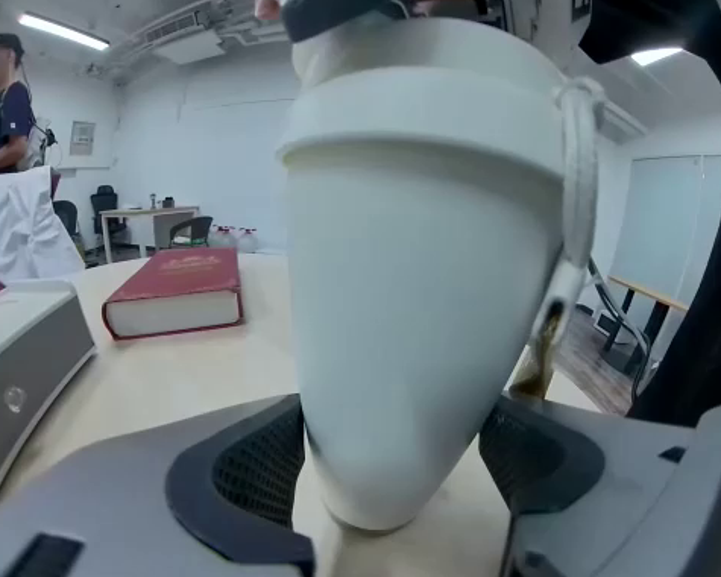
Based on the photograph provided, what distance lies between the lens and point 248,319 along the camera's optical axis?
309 millimetres

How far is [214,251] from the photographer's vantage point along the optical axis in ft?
1.443

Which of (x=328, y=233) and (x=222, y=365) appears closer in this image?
(x=328, y=233)

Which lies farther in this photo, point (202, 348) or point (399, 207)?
point (202, 348)

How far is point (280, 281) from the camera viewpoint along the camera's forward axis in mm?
462

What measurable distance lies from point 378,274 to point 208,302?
0.975ft

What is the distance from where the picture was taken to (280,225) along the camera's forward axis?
2.854 metres

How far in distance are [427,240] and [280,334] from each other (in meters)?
0.284

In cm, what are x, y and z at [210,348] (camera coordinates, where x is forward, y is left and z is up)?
(23.9, 17.2, -6.8)

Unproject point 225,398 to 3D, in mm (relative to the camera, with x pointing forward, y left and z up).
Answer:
(179, 119, -95)

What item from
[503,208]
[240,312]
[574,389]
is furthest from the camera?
[240,312]

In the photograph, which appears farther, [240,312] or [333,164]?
[240,312]

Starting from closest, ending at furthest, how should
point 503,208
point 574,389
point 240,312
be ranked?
point 503,208
point 574,389
point 240,312

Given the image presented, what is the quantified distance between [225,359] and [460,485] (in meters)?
0.242

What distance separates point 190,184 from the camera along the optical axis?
2805 mm

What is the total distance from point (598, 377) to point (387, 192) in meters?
3.028

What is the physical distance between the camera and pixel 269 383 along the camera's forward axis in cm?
20.4

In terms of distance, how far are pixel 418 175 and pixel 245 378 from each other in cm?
23.6

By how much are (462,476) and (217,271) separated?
0.384 meters

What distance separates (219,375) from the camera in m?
0.203

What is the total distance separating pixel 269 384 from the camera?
0.202 meters

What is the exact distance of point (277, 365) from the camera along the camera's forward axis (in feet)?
0.756

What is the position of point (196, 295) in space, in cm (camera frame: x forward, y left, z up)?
(25.1, 19.7, -0.9)
